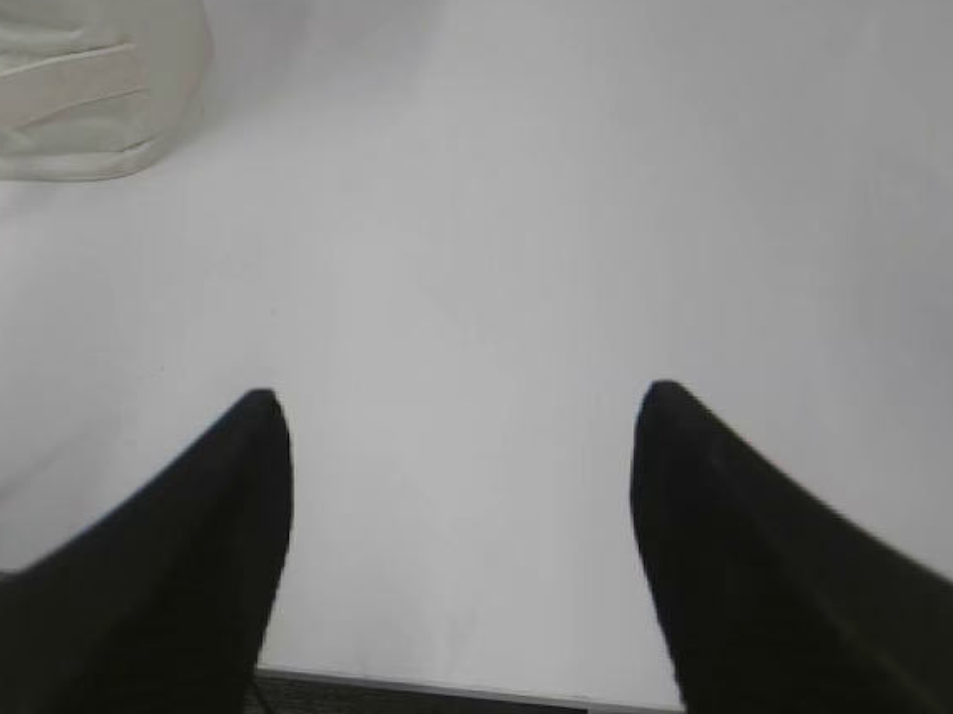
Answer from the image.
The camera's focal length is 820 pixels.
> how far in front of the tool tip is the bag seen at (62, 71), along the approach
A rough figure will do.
roughly 32cm
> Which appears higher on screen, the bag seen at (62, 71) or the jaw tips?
the bag seen at (62, 71)
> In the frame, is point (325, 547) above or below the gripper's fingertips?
below
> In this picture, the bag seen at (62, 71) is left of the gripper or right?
left
